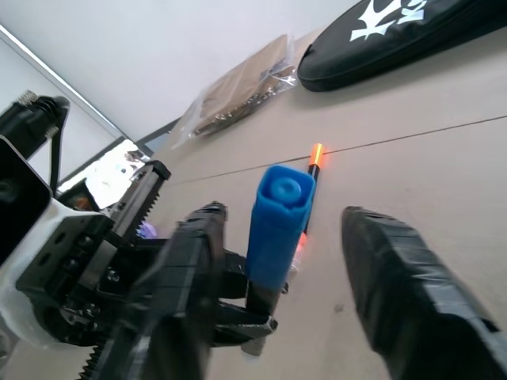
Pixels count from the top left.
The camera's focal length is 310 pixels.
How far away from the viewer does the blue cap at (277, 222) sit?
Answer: 8.9 centimetres
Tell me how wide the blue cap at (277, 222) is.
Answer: 1.5 centimetres
